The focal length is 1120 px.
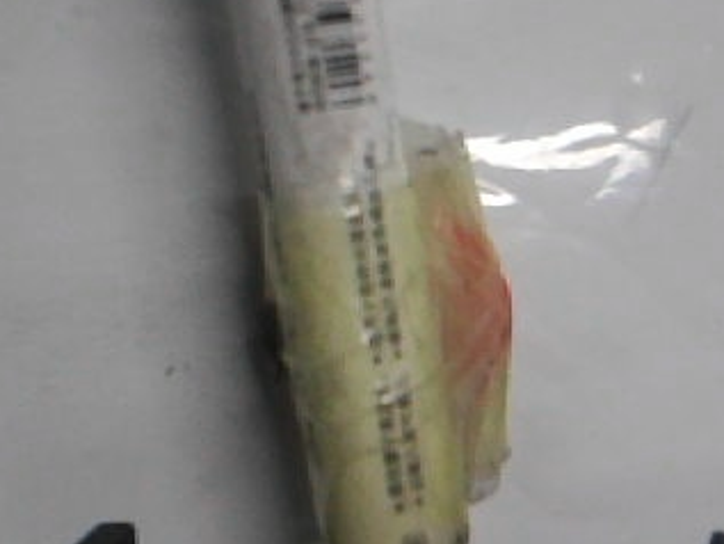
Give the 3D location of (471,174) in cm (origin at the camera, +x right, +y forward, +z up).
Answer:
(1.3, 13.7, 1.2)

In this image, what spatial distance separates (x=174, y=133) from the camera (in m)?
0.14

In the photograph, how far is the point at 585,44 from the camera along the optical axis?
0.14m

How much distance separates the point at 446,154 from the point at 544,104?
2.0 cm

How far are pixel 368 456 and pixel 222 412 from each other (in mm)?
30

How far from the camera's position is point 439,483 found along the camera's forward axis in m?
0.13

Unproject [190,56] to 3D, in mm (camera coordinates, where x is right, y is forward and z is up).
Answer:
(-21, 139, 26)

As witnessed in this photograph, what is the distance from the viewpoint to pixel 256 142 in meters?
0.12

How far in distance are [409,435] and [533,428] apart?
33 mm

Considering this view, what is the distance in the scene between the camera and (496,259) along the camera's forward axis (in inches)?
5.49

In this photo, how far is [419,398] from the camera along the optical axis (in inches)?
4.89

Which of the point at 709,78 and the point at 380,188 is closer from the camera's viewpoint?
the point at 380,188

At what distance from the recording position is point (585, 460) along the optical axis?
0.505 ft

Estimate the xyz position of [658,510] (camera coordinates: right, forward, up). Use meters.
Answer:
(0.042, 0.156, -0.034)

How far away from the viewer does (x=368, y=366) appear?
122 millimetres

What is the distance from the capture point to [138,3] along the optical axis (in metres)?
0.14

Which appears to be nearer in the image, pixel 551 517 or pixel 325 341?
pixel 325 341

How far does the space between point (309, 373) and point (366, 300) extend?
0.01m

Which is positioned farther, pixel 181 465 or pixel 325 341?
pixel 181 465

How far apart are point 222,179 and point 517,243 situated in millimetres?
39
